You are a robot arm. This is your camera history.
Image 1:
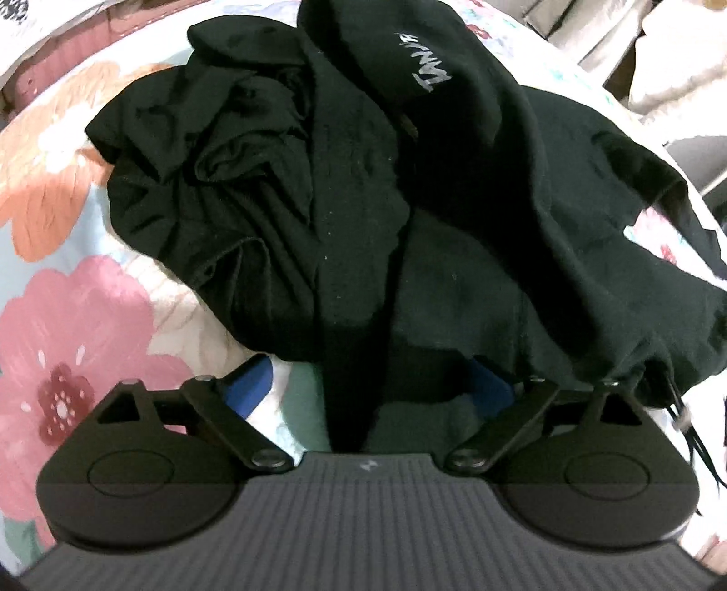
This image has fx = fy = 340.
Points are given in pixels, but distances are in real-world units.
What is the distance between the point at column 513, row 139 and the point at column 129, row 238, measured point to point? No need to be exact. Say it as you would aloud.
two hundred three millimetres

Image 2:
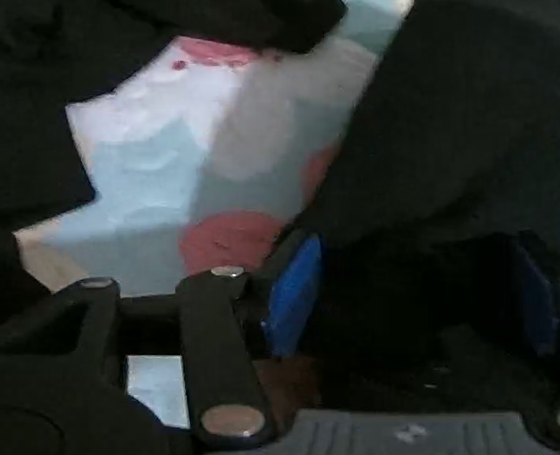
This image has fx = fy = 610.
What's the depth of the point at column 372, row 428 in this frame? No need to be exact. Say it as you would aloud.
sixty-six millimetres

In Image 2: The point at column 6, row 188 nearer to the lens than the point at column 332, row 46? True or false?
true

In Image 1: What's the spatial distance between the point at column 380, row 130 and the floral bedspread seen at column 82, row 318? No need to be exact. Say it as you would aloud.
one hundred ninety-seven millimetres

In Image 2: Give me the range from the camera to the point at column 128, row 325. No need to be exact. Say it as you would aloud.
one hundred one millimetres

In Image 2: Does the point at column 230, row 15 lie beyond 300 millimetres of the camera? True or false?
false

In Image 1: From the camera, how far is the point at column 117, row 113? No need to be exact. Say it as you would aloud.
one hundred twenty-two millimetres

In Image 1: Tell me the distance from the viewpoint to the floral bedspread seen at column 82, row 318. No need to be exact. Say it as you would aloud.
one hundred thirty-two millimetres

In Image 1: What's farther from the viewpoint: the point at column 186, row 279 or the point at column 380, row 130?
the point at column 380, row 130

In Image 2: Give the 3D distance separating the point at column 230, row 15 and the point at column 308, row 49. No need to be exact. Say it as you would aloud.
thirty-seven millimetres

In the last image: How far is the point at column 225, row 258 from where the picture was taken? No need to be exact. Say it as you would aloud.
one hundred ninety-two millimetres

